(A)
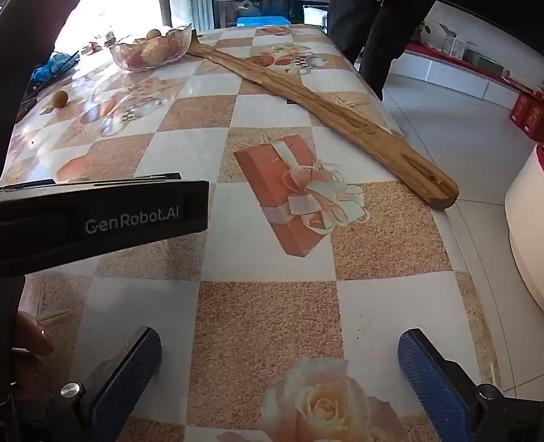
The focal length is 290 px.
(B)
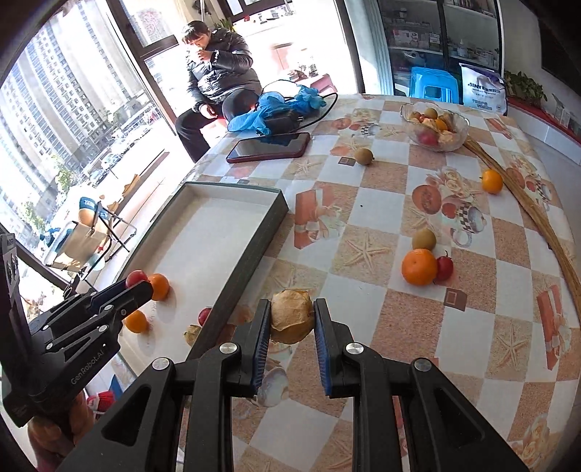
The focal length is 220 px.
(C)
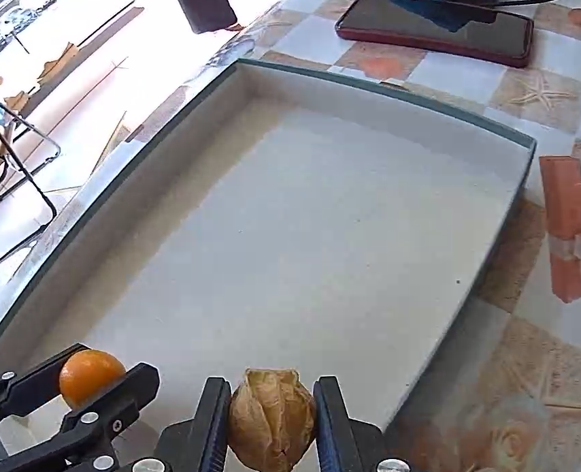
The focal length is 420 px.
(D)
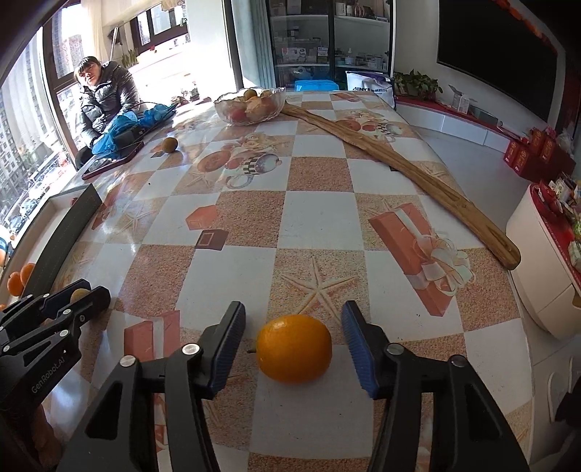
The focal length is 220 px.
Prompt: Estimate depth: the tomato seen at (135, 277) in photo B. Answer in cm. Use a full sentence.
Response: The tomato seen at (135, 277) in photo B lies at roughly 16.0 centimetres from the camera.

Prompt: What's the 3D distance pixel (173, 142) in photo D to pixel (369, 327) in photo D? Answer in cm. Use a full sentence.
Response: As the crow flies, pixel (173, 142) in photo D to pixel (369, 327) in photo D is 34.6 centimetres.

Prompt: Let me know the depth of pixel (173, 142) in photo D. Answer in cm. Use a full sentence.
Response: The depth of pixel (173, 142) in photo D is 27.9 centimetres.

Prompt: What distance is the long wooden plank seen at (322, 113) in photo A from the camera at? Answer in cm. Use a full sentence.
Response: Measured from the camera, the long wooden plank seen at (322, 113) in photo A is 20.8 centimetres away.

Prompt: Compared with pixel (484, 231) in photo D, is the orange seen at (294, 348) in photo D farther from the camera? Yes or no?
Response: no

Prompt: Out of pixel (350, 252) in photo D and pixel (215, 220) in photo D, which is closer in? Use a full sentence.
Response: Of pixel (350, 252) in photo D and pixel (215, 220) in photo D, the lower depth value goes to pixel (350, 252) in photo D.

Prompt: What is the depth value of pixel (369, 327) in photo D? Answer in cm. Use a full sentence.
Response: Pixel (369, 327) in photo D sits 8.8 centimetres from the camera.

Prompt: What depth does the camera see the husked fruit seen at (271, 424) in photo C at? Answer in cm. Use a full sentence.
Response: The husked fruit seen at (271, 424) in photo C is at a depth of 9.8 centimetres.

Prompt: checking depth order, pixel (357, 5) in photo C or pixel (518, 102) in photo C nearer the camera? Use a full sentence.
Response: Looking at pixel (357, 5) in photo C and pixel (518, 102) in photo C, the camera sits closer to pixel (518, 102) in photo C.

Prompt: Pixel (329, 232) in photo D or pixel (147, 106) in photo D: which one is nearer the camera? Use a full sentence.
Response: In the depth comparison of pixel (329, 232) in photo D and pixel (147, 106) in photo D, the closer one is pixel (329, 232) in photo D.

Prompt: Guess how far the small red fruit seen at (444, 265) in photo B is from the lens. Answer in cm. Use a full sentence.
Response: The distance from the camera to the small red fruit seen at (444, 265) in photo B is 17.9 centimetres.

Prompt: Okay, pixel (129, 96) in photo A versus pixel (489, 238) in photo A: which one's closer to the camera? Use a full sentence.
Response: Depth-wise, of pixel (129, 96) in photo A and pixel (489, 238) in photo A, the nearer is pixel (129, 96) in photo A.

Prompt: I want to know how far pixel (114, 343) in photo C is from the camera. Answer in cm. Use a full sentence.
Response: Looking through the camera, pixel (114, 343) in photo C is about 21.7 centimetres away.

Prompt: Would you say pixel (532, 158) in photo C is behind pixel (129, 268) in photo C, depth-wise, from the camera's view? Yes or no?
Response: no

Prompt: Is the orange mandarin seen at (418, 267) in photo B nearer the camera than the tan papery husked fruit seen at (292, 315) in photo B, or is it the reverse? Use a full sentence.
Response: Checking the orange mandarin seen at (418, 267) in photo B against the tan papery husked fruit seen at (292, 315) in photo B, the one with less depth is the tan papery husked fruit.

